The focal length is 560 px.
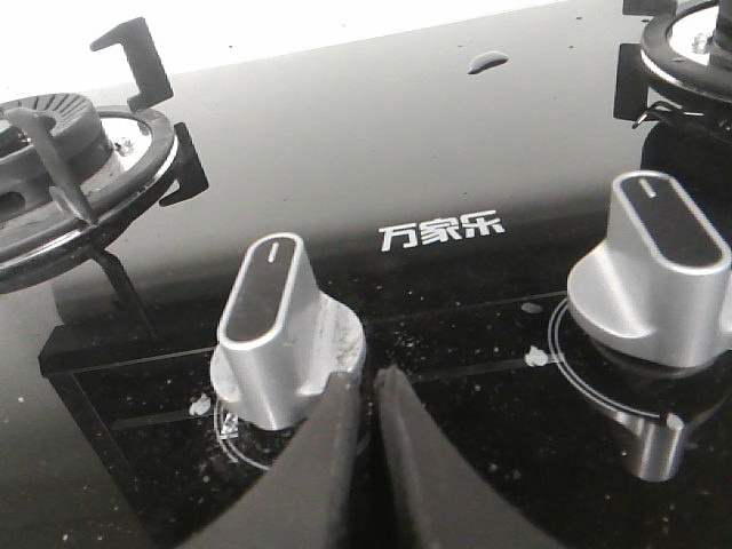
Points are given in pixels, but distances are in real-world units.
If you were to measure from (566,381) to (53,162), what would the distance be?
22.0cm

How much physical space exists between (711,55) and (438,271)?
19.5 centimetres

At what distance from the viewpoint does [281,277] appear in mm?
147

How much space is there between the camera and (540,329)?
170 mm

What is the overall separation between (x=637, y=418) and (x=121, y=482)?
0.445 ft

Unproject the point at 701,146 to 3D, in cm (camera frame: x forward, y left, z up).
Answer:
(23.4, -13.7, 4.3)

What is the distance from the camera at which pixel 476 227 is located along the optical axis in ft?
0.72

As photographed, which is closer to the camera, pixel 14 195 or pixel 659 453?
pixel 659 453

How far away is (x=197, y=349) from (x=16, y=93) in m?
0.49

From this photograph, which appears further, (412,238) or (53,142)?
(53,142)

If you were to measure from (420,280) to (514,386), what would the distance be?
2.17 inches

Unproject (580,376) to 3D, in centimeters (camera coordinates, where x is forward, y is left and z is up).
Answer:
(15.4, -5.8, -3.4)

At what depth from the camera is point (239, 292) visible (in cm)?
14.5

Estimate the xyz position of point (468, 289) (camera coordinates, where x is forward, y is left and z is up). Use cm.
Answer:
(19.0, -3.4, -1.3)

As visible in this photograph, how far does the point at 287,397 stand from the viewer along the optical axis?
142 mm

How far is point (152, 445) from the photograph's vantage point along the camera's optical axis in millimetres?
162

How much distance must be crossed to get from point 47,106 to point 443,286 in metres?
0.27

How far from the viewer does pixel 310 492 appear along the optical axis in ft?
0.21

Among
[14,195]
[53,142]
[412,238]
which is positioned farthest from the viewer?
[14,195]

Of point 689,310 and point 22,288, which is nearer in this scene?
point 689,310

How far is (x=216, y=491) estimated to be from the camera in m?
0.15

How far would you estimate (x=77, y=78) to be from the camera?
54.5 cm

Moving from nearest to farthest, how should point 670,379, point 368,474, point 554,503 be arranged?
point 368,474 → point 554,503 → point 670,379
